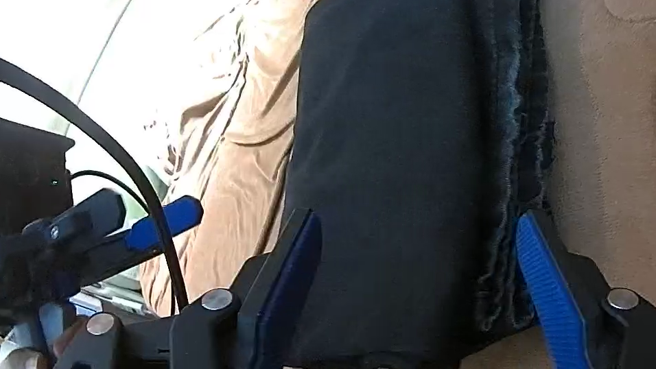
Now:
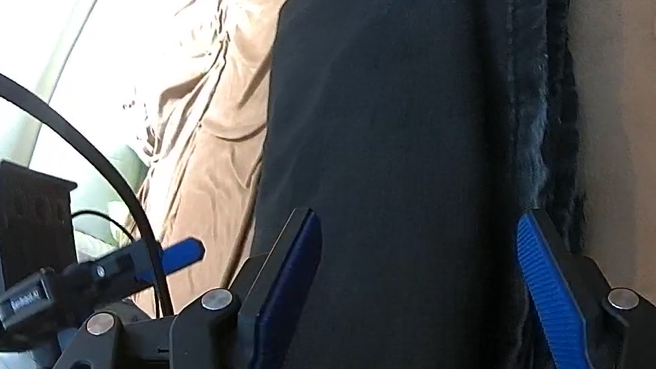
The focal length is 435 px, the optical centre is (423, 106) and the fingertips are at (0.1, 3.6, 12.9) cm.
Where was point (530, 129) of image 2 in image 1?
[508, 72]
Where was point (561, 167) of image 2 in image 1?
[534, 101]
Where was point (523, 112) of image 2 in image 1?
[502, 62]
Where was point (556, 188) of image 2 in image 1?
[530, 116]
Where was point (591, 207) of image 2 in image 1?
[558, 135]
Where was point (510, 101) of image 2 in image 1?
[492, 57]
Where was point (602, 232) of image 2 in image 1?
[567, 153]
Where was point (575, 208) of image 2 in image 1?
[546, 129]
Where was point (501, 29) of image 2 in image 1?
[485, 8]
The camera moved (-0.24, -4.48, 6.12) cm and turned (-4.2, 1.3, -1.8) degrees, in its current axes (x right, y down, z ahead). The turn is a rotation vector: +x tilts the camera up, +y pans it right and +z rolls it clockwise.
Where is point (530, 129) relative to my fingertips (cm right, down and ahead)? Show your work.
Same point in image 1: (508, 72)
Lens distortion: small
With the camera's turn undone = (508, 72) rotated by (4.2, -1.3, 1.8) degrees = (500, 42)
Parallax in y = 42 - 129 = -87 px
Pixels from centre = 42 - 106 = -64 px
Depth = (focal length * move down - pixels from centre * move ahead) / parallax = (435 * (-4.48) - (-64) * 6.12) / (-87) = (-1948.8 - (-391.68)) / (-87) = -1557.12 / (-87) = 17.9 cm
Right of the camera = (x - centre x) * depth / focal length = (530 - 423) * 17.9 / 435 = 4.4 cm
Down from the camera = (y - centre y) * depth / focal length = (129 - 106) * 17.9 / 435 = 0.9 cm
Offset = (right, down, depth) - fingertips = (4.4, 0.9, 17.9) - (0.1, 3.6, 12.9) = (4.3, -2.7, 5.0) cm
Between the fingers? no
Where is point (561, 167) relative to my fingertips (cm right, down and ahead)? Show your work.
Same point in image 1: (534, 101)
Lens distortion: small
With the camera's turn undone = (534, 101) rotated by (4.2, -1.3, 1.8) degrees = (524, 72)
Parallax in y = 72 - 167 = -95 px
Pixels from centre = 72 - 106 = -34 px
Depth = (focal length * move down - pixels from centre * move ahead) / parallax = (435 * (-4.48) - (-34) * 6.12) / (-95) = (-1948.8 - (-208.08)) / (-95) = -1740.72 / (-95) = 18.3 cm
Right of the camera: about 6.1 cm
Down from the camera: about 2.6 cm
Offset = (right, down, depth) - fingertips = (6.1, 2.6, 18.3) - (0.1, 3.6, 12.9) = (6.0, -1.0, 5.4) cm
Between the fingers? no
